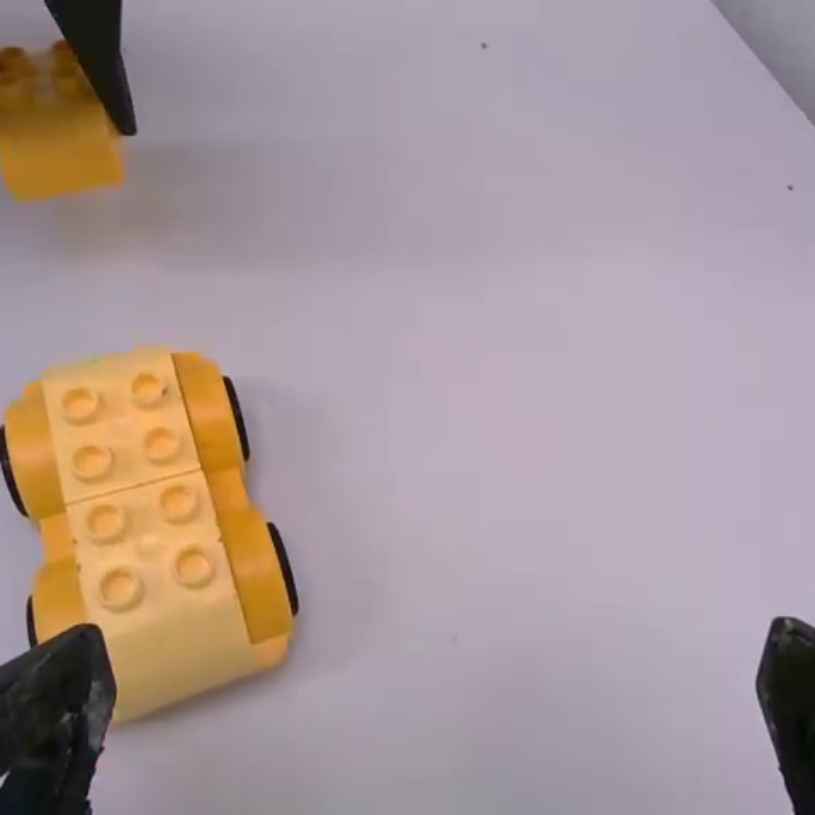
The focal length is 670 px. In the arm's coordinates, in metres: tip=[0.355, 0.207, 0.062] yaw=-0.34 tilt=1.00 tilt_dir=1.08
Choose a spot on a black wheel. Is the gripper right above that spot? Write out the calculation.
Black wheel: at (274, 533)
Where the gripper would land: (355, 727)
Error right in the picture: about -0.027 m
Error up in the picture: about 0.043 m
Picture right, in the arm's axes = (cos(yaw), sin(yaw)) = (cos(-0.34), sin(-0.34)) = (0.943, -0.333)
Picture up, in the arm's axes = (-sin(yaw), cos(yaw)) = (0.333, 0.943)
Move = error right * picture right + error up * picture up = -0.027 * (0.943, -0.333) + 0.043 * (0.333, 0.943) = (-0.011, 0.050) m
Target = tip + move = (0.355, 0.207) + (-0.011, 0.050) = (0.344, 0.257) m
Distance to move = sqrt((-0.011)^2 + 0.050^2) = 0.051 m
Lined up (within 0.02 m)? 0.051 >= 0.02, so no
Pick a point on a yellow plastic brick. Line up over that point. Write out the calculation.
Yellow plastic brick: at (55, 145)
Where the gripper would land: (355, 727)
Error right in the picture: about -0.102 m
Error up in the picture: about 0.147 m
Picture right, in the arm's axes = (cos(yaw), sin(yaw)) = (cos(-0.34), sin(-0.34)) = (0.943, -0.333)
Picture up, in the arm's axes = (-sin(yaw), cos(yaw)) = (0.333, 0.943)
Move = error right * picture right + error up * picture up = -0.102 * (0.943, -0.333) + 0.147 * (0.333, 0.943) = (-0.047, 0.173) m
Target = tip + move = (0.355, 0.207) + (-0.047, 0.173) = (0.308, 0.380) m
Distance to move = sqrt((-0.047)^2 + 0.173^2) = 0.179 m
Lined up before moving (within 0.02 m)? 0.179 >= 0.02, so no
